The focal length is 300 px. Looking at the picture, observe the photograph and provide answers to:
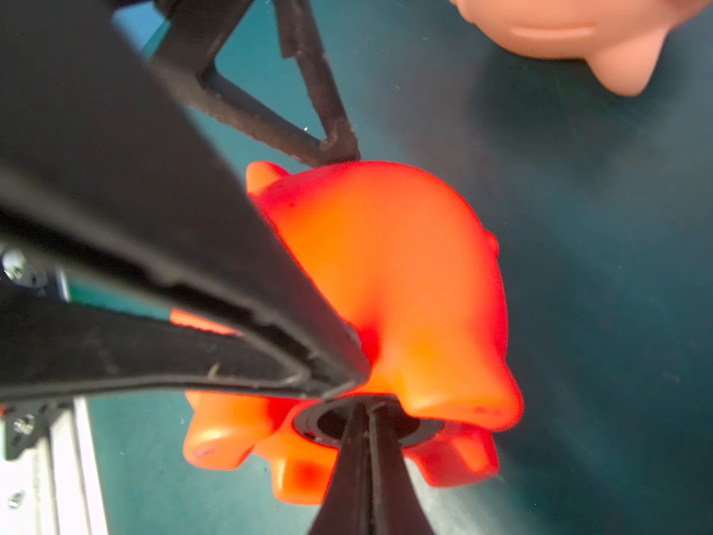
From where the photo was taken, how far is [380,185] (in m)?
0.089

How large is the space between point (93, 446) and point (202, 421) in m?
0.252

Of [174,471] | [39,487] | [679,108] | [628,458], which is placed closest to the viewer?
[628,458]

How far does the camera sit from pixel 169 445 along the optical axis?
20.7 cm

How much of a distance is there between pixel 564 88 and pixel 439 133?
7.0 cm

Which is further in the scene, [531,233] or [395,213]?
[531,233]

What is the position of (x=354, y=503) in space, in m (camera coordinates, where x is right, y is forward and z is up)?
(0.000, 0.065, -0.046)

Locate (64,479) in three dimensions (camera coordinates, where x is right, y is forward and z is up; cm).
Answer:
(-22.0, 23.6, -14.9)

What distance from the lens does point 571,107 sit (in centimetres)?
15.8

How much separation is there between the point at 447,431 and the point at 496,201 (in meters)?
0.115

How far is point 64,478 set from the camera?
236 millimetres

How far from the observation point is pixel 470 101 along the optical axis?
184 millimetres

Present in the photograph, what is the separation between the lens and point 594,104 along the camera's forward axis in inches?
6.04

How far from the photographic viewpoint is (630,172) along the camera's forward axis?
14.0 centimetres

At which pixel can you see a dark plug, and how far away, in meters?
[318, 424], 0.091 meters

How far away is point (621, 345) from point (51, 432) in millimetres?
398

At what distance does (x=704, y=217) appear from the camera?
0.125 meters
